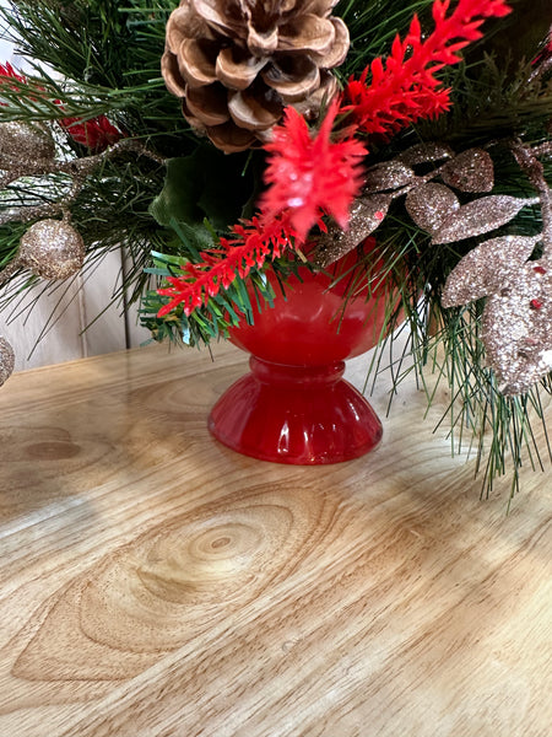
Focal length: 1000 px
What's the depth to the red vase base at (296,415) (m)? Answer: 0.600m.
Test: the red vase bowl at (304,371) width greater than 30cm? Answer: Nope.
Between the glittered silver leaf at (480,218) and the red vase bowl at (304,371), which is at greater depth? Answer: The red vase bowl.
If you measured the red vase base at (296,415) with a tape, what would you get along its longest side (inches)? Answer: 4.0in.
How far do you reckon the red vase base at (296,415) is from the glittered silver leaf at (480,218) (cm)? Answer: 21.0cm.
